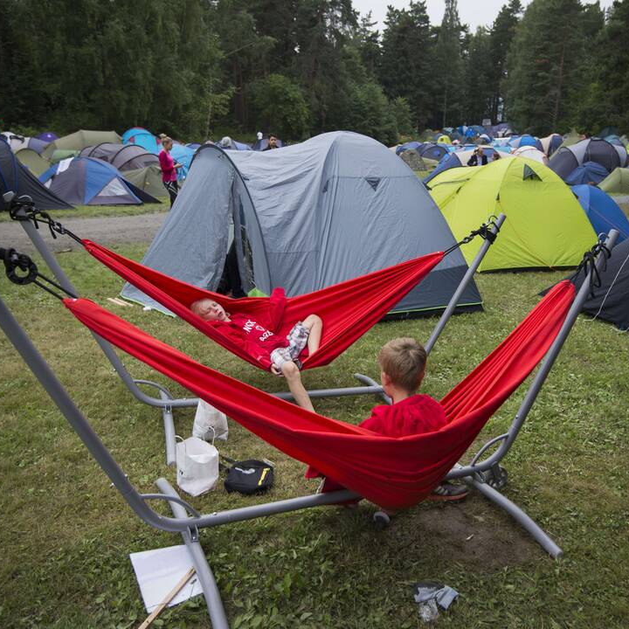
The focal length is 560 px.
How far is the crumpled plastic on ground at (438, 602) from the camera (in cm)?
221.5
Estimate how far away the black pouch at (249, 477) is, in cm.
293.2
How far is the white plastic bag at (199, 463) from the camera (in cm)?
287.5
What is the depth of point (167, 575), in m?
2.31
